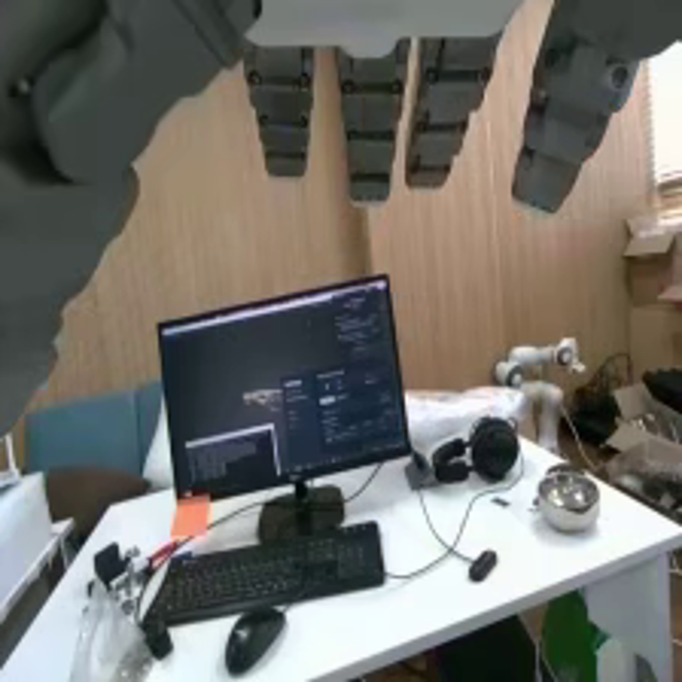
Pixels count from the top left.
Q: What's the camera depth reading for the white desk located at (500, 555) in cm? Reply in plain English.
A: From the lens, the white desk located at (500, 555) is about 75.7 cm away.
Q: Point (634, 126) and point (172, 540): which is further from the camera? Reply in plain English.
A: Comparing how far point (634, 126) and point (172, 540) are from the camera, the farther is point (634, 126).
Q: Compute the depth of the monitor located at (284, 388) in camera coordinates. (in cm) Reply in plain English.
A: Along the camera's viewing axis, the monitor located at (284, 388) is 96.5 cm out.
